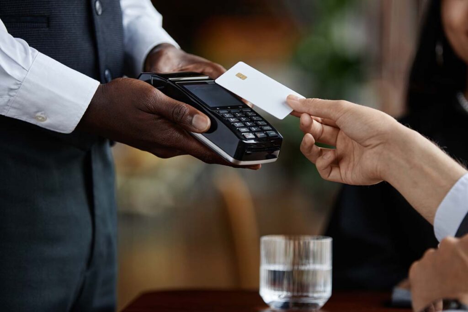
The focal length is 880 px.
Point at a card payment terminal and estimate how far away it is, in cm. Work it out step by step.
Position in the image: (224, 117)
Edge pixels: (144, 72), (276, 158)
Span in pixels = sqrt((276 - 144)^2 + (158 - 72)^2) = 158 px
Actual span ≈ 16.4 cm
Depth = focal length * actual span / span in pixels = 880 * 16.4 / 158 = 91.3 cm
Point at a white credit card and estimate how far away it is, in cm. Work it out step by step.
Position in the image: (257, 89)
Edge pixels: (224, 73), (291, 108)
Span in pixels = sqrt((291 - 224)^2 + (108 - 73)^2) = 76 px
Actual span ≈ 8.3 cm
Depth = focal length * actual span / span in pixels = 880 * 8.3 / 76 = 96.1 cm
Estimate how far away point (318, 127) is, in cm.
97.6
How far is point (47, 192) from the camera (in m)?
1.026
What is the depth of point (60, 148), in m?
1.034
